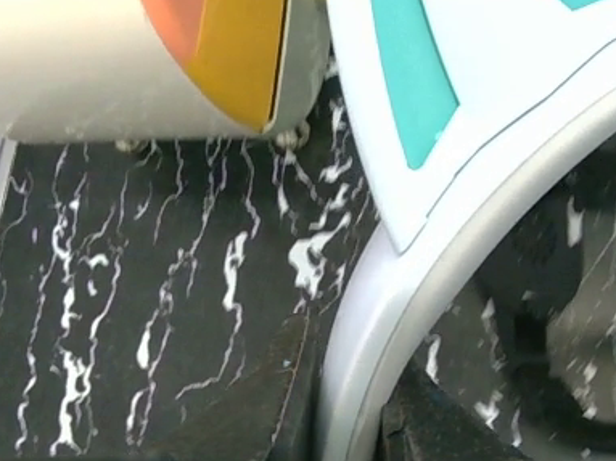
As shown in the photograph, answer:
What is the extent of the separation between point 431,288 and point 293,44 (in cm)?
34.0

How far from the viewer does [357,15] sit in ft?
0.28

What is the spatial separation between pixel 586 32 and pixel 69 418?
47.8 cm

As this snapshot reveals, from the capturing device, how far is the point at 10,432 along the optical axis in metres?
0.50

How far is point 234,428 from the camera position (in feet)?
0.30

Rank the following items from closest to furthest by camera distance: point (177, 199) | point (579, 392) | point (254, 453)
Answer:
1. point (254, 453)
2. point (579, 392)
3. point (177, 199)

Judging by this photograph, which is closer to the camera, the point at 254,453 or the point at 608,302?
the point at 254,453

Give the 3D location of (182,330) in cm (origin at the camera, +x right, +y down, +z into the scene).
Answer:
(-8.4, 6.8, 47.8)

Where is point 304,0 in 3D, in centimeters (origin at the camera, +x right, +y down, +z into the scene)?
(-0.1, -13.7, 42.0)

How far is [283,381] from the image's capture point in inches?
4.28

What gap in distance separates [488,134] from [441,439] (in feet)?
0.13

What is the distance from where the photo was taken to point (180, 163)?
0.51 metres

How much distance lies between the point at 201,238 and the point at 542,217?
0.23 metres

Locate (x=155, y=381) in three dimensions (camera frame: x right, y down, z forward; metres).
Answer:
(-0.102, 0.103, 0.476)

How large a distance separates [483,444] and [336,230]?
374 millimetres

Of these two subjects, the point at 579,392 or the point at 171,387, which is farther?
the point at 171,387

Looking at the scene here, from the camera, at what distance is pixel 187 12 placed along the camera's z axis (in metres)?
0.30

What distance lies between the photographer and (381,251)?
95mm

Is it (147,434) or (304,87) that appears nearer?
(304,87)

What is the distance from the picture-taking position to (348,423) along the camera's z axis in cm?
9.5

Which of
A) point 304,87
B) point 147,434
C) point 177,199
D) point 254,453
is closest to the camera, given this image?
point 254,453

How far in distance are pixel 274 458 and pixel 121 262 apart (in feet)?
1.46

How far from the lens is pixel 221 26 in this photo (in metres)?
0.33
